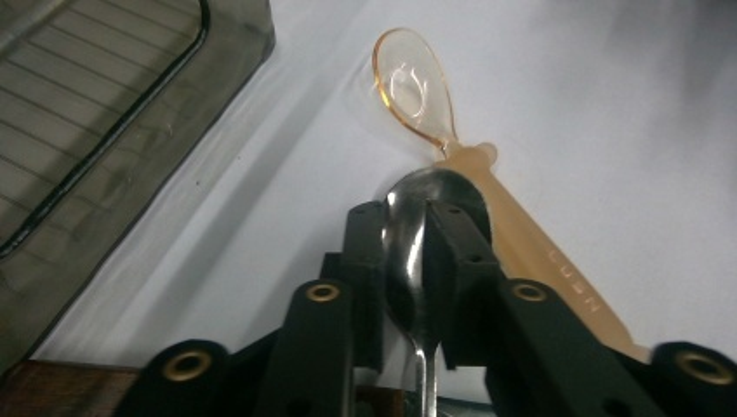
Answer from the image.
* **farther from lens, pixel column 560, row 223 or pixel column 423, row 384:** Pixel column 560, row 223
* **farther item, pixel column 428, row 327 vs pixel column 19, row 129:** Pixel column 19, row 129
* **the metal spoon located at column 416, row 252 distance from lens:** 0.093 metres
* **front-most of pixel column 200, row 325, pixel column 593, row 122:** Pixel column 200, row 325
